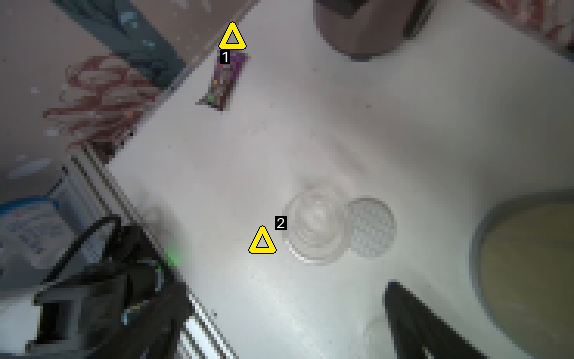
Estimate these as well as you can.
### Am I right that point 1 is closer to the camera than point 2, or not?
nope

